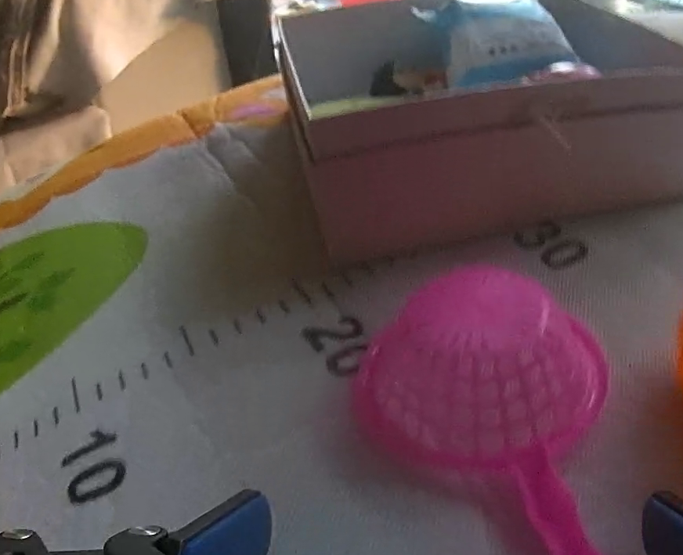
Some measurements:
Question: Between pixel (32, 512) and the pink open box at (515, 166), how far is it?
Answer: I get 22.4 cm.

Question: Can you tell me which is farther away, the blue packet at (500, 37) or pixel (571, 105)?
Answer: The blue packet at (500, 37), I'd say.

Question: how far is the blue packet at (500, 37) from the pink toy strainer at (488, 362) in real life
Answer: About 20.6 cm, straight-line.

